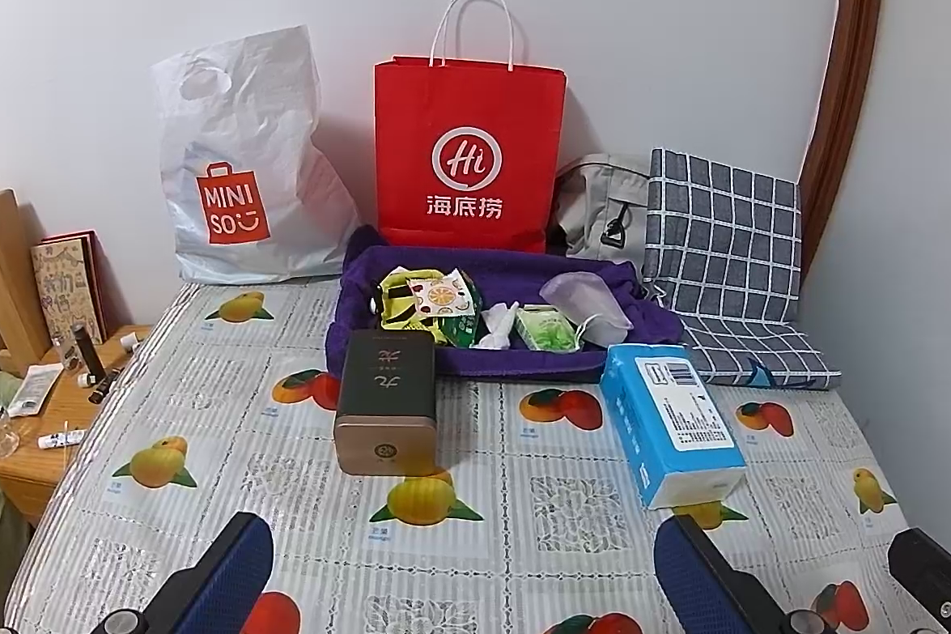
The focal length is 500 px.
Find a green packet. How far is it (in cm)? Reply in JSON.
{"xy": [549, 331], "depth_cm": 52.7}
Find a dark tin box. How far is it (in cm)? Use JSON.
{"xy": [384, 412], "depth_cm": 38.0}
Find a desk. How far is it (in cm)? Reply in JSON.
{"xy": [447, 548], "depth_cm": 36.4}
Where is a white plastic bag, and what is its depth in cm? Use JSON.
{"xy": [244, 168], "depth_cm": 47.2}
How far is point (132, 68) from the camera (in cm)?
52.2
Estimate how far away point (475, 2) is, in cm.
52.6
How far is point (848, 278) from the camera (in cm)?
63.7
